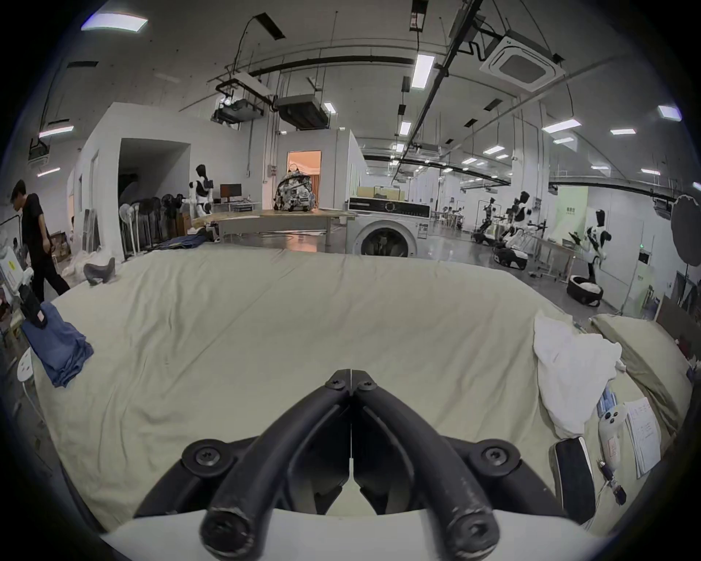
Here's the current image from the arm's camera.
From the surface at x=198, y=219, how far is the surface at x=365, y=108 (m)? 7.74 m
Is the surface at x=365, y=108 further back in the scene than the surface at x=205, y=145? yes
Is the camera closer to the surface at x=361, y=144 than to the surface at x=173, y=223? no
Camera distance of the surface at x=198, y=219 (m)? 0.90 m
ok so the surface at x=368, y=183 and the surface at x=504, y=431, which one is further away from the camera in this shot the surface at x=368, y=183
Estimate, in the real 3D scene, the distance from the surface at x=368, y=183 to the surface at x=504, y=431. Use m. 7.89 m
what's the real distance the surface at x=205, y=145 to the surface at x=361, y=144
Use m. 5.36 m
